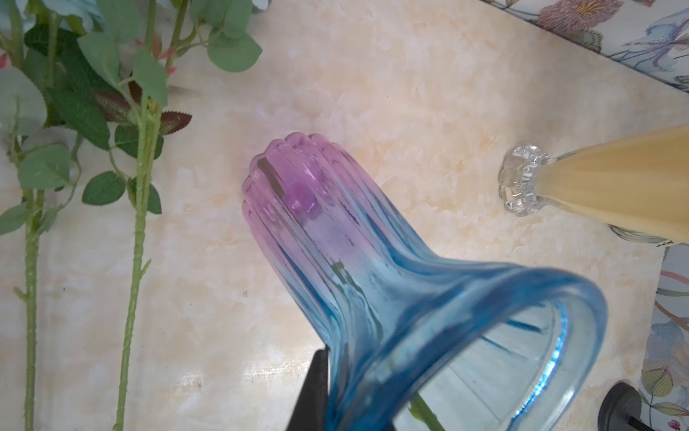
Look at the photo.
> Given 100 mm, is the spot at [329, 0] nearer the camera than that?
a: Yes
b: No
b
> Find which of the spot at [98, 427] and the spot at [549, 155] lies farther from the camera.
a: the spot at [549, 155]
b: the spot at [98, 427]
a
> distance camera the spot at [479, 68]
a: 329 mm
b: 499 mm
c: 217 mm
a
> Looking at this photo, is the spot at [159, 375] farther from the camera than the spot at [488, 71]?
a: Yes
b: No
b
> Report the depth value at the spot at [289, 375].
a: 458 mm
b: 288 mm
b
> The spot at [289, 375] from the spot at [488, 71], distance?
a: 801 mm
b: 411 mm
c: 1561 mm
b
